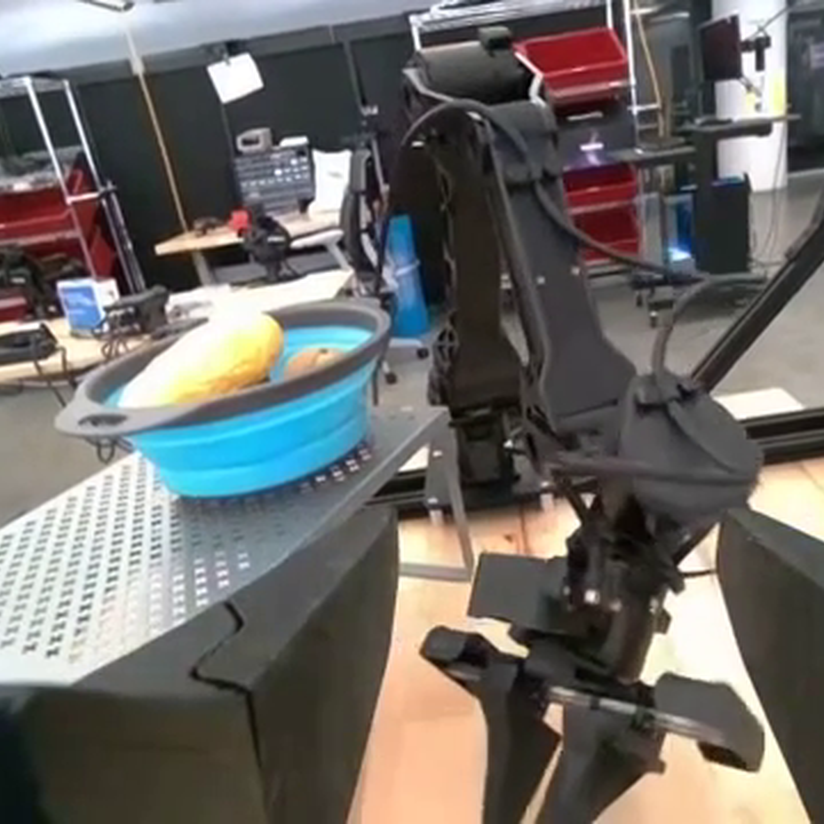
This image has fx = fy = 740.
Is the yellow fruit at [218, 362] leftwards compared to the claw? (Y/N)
Y
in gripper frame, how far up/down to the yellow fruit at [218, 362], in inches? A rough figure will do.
down: 3
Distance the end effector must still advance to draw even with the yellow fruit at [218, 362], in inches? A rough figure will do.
13
